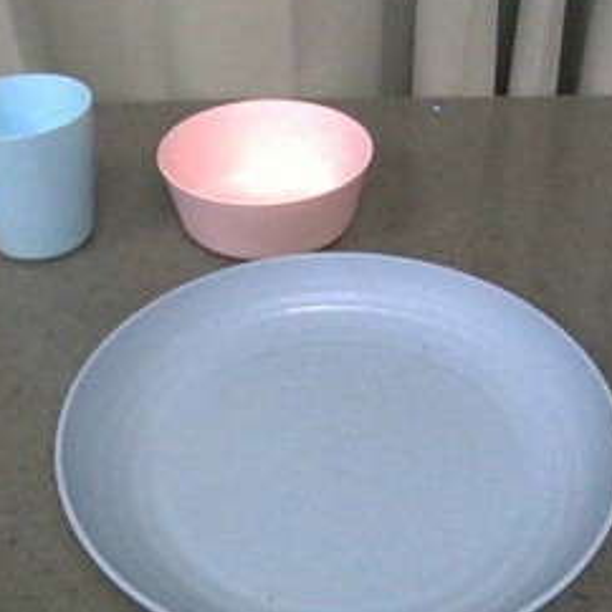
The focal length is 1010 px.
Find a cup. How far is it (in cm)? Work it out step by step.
Pixel: (44, 178)
Opposite edges: (18, 74), (18, 259)
Apparent span = 259 - 74 = 185 px
Actual span: about 10.3 cm
Distance = focal length * actual span / apparent span = 1010 * 10.3 / 185 = 56.2 cm
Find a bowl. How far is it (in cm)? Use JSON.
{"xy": [264, 173], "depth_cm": 60.8}
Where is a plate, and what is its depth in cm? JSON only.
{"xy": [337, 461], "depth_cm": 41.6}
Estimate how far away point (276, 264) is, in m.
0.49
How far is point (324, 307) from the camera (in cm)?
49.2
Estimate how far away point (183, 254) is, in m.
0.56
